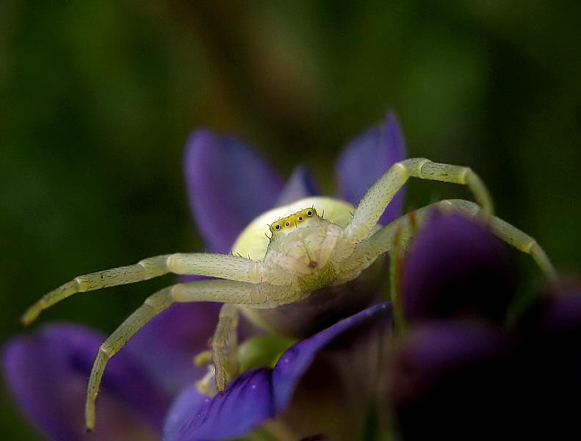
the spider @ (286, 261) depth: 5.4 centimeters
